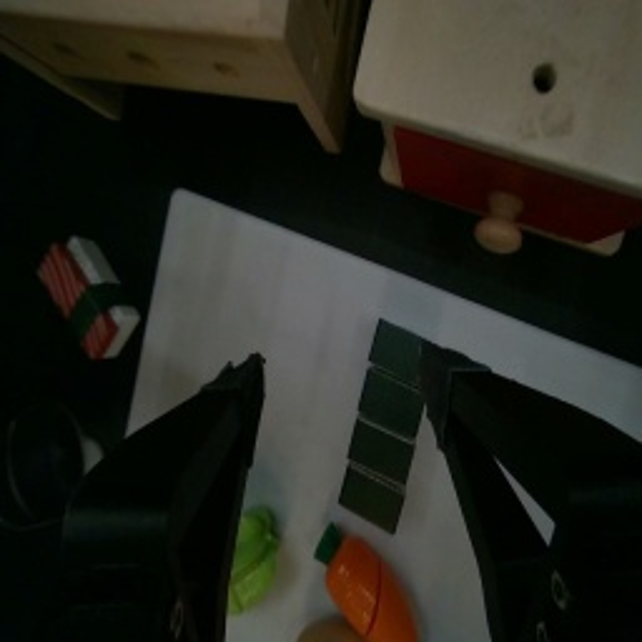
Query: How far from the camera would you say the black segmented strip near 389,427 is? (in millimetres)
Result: I'd say 268 millimetres.
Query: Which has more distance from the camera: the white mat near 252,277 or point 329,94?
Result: The white mat near 252,277, it's more distant.
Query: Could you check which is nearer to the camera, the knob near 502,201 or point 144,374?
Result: Pretty sure it's the knob near 502,201.
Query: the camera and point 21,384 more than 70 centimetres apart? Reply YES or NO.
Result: NO.
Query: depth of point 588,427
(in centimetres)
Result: I'd estimate 8.4 centimetres.
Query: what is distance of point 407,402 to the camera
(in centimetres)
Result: 26.3 centimetres.
